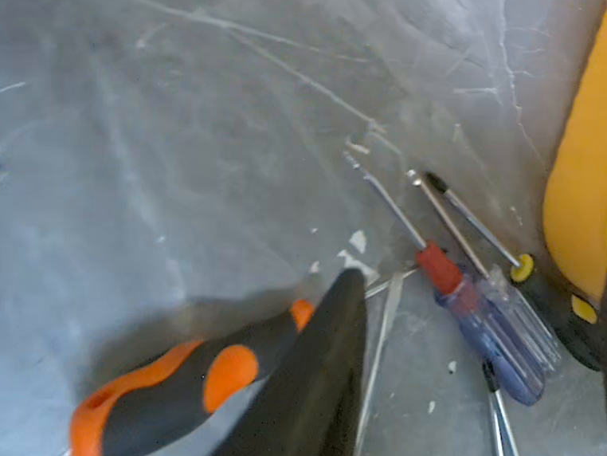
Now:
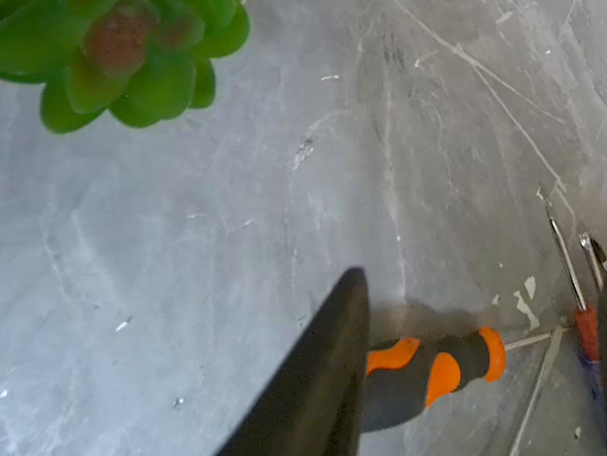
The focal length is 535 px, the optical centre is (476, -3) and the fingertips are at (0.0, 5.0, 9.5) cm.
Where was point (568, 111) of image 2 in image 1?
[370, 47]
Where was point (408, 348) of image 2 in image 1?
[178, 356]
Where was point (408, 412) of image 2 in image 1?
[183, 426]
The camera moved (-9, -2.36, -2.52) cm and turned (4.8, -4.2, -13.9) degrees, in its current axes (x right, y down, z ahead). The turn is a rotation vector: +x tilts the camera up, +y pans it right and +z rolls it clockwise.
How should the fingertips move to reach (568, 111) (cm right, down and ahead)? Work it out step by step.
Match in image 1: (370, 47)
Lens distortion: small
Corrected for the turn = (370, 47) rotated by (-4.8, 4.2, 13.9) degrees = (395, 69)
Shift in x = 395 - 568 = -173 px
Pixels from centre = 395 - 476 = -81 px
Depth = (focal length * move right - pixels from centre * move ahead) / shift = (535 * (-9) - (-81) * (-2.52)) / (-173) = (-4815 - 204.12) / (-173) = -5019.12 / (-173) = 29.0 cm
Right of the camera ~ 5.0 cm
Down from the camera ~ 5.8 cm
Offset = (right, down, depth) - fingertips = (5.0, 5.8, 29.0) - (0.0, 5.0, 9.5) = (5.0, 0.8, 19.5) cm
Between the fingers? no
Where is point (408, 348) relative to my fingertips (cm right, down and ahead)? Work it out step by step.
Match in image 1: (178, 356)
Lens distortion: small
Corrected for the turn = (178, 356) rotated by (-4.8, 4.2, 13.9) degrees = (130, 326)
Shift in x = 130 - 408 = -278 px
Pixels from centre = 130 - 476 = -346 px
Depth = (focal length * move right - pixels from centre * move ahead) / shift = (535 * (-9) - (-346) * (-2.52)) / (-278) = (-4815 - 871.92) / (-278) = -5686.92 / (-278) = 20.5 cm
Right of the camera ~ -2.6 cm
Down from the camera ~ 12.6 cm
Offset = (right, down, depth) - fingertips = (-2.6, 12.6, 20.5) - (0.0, 5.0, 9.5) = (-2.6, 7.6, 11.0) cm
Between the fingers? no
